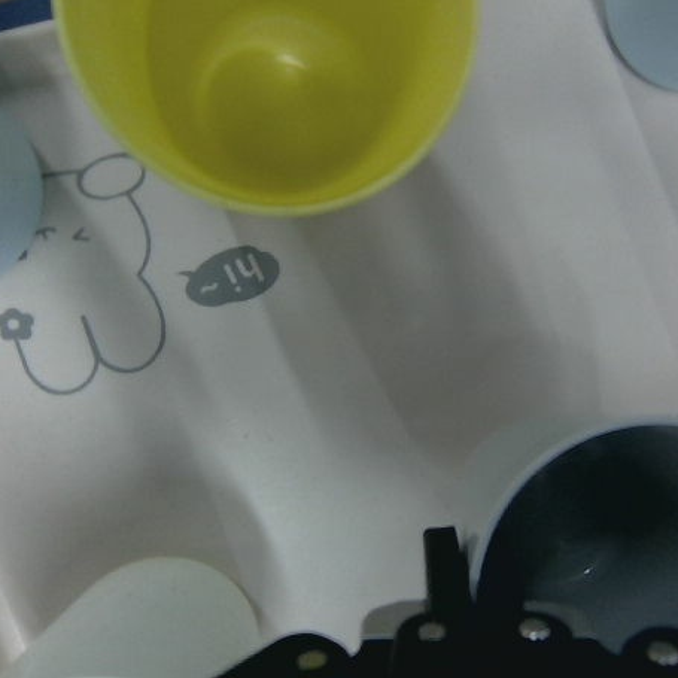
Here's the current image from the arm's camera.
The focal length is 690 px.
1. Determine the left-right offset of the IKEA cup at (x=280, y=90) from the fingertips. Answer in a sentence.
It's 5.1 centimeters to the left.
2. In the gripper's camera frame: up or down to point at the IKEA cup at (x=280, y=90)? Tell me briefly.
Should be up.
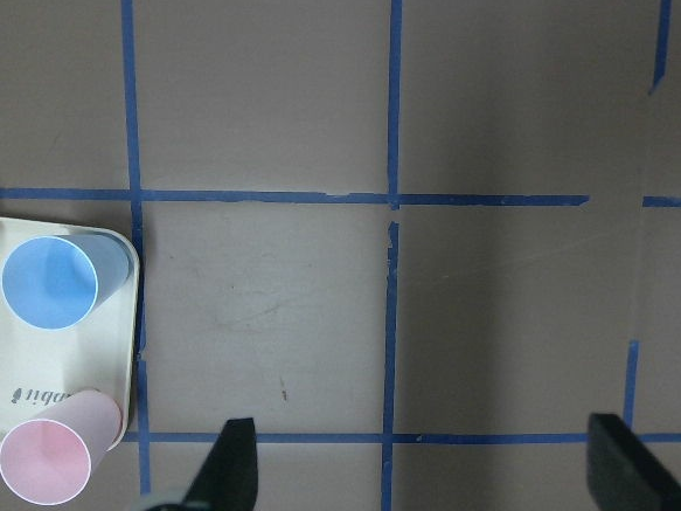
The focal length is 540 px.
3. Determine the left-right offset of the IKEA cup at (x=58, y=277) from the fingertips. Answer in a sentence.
It's 29.9 centimeters to the left.
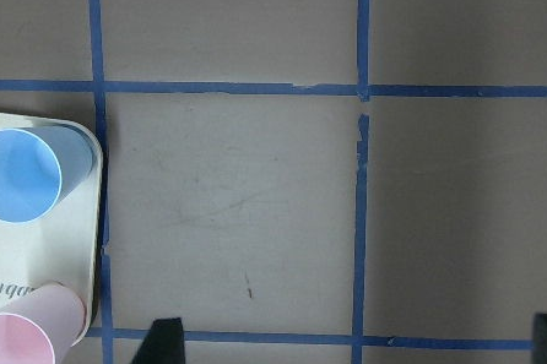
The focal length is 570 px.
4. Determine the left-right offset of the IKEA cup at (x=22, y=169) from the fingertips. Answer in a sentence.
It's 27.0 centimeters to the left.
